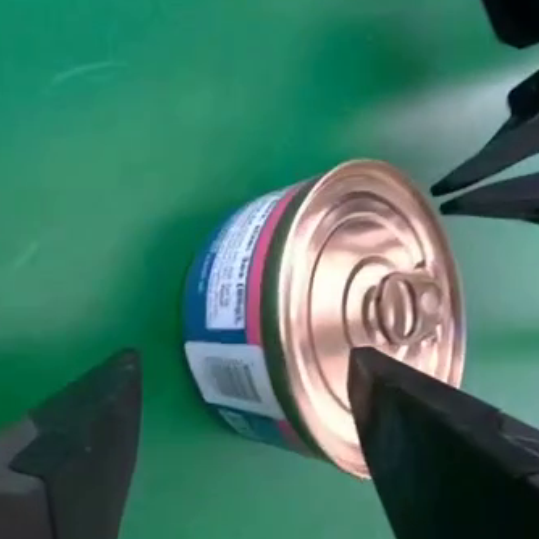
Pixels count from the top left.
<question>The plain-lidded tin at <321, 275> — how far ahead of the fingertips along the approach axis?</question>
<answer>0.021 m</answer>
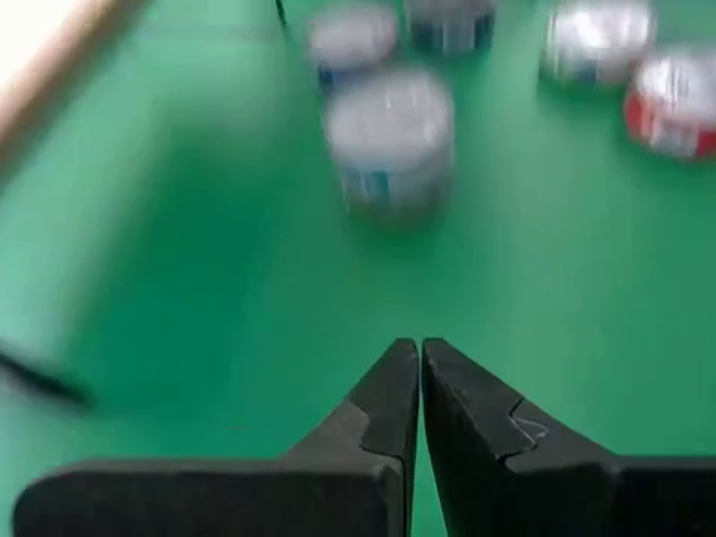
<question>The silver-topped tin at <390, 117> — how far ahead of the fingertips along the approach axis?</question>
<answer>0.231 m</answer>
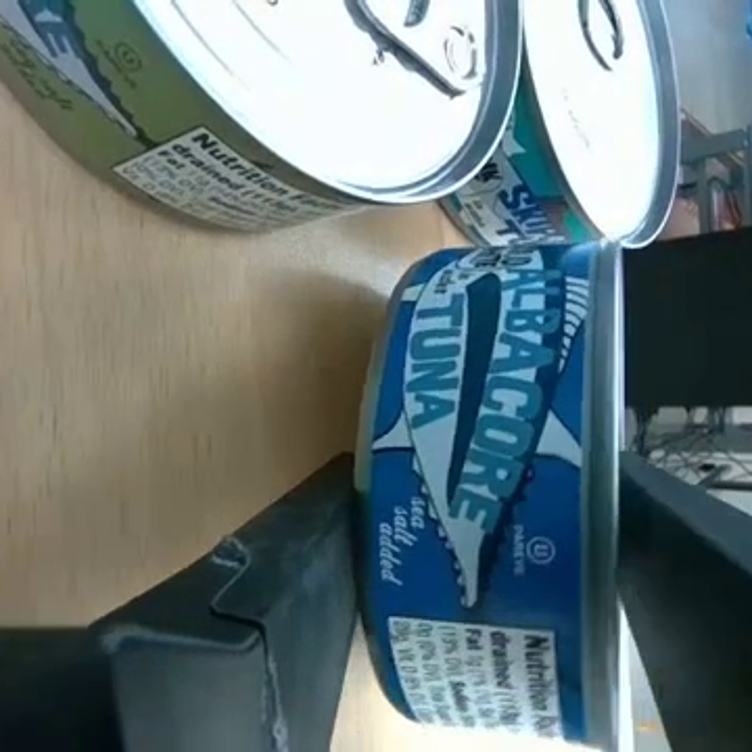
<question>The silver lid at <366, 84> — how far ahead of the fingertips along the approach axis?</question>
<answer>0.007 m</answer>
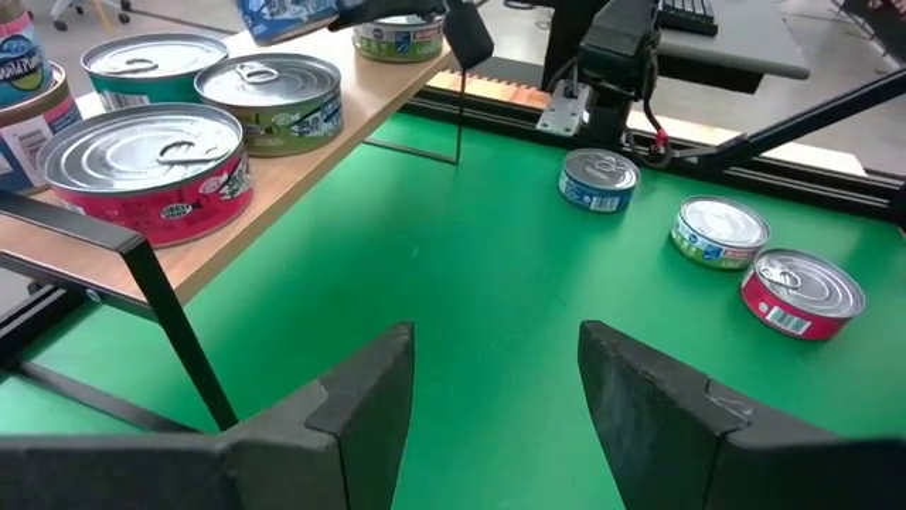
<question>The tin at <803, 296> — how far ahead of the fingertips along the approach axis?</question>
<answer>0.253 m</answer>
